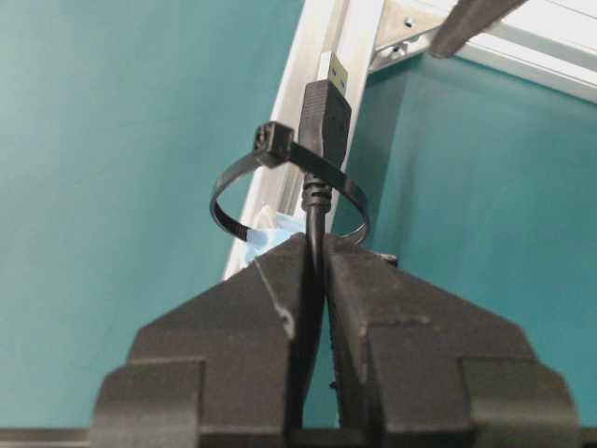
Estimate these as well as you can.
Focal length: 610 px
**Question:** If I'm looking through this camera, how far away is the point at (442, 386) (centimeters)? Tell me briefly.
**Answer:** It's 7.1cm away.

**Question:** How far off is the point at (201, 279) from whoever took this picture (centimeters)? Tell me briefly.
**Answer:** The depth is 21.1cm.

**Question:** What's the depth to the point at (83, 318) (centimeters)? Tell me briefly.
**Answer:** 20.0cm or so.

